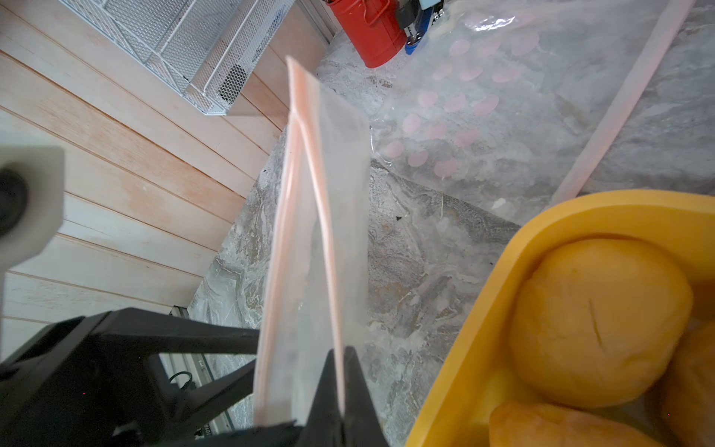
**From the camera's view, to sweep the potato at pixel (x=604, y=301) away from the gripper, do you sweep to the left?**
No.

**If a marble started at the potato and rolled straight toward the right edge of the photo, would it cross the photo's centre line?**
No.

